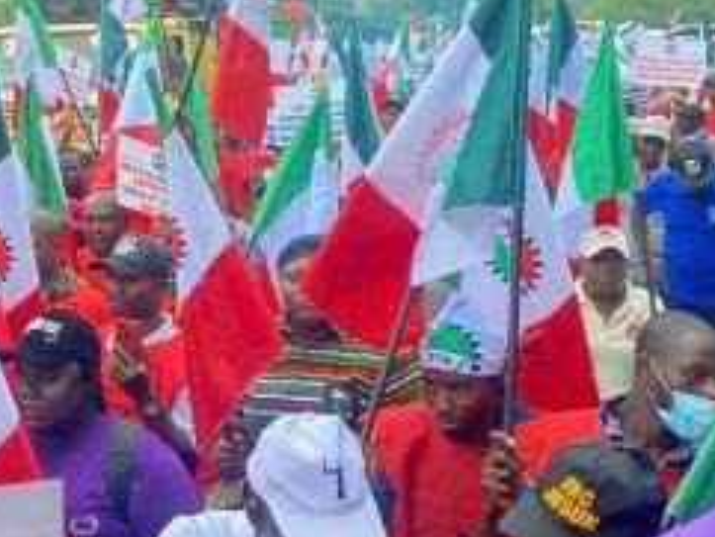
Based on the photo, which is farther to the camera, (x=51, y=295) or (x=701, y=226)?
(x=701, y=226)

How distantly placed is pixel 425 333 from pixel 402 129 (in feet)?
1.89

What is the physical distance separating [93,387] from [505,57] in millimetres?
1372

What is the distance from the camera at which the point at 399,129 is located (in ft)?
15.7

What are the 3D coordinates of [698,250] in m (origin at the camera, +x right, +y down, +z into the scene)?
(1.68, -0.09, 8.68)

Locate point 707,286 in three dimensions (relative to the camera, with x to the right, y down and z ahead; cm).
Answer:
(171, 9, 863)

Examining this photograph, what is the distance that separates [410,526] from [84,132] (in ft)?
28.8

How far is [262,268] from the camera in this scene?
21.5ft

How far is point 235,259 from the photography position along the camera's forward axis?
17.2ft

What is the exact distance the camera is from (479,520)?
4058mm

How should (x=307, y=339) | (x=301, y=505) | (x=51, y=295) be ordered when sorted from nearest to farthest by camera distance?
1. (x=301, y=505)
2. (x=307, y=339)
3. (x=51, y=295)

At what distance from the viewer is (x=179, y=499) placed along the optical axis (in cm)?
407

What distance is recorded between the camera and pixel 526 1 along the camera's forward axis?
453 centimetres

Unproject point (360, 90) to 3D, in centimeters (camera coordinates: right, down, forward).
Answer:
(1, -83, 799)

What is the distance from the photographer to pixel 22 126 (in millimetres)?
8596

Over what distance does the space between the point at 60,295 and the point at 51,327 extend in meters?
2.32

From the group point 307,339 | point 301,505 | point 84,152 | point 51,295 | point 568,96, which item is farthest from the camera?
point 84,152

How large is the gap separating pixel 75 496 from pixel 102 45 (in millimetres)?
8456

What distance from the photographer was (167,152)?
561 centimetres

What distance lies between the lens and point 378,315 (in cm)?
477

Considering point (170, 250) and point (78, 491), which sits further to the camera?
point (170, 250)

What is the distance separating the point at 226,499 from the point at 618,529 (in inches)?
72.5
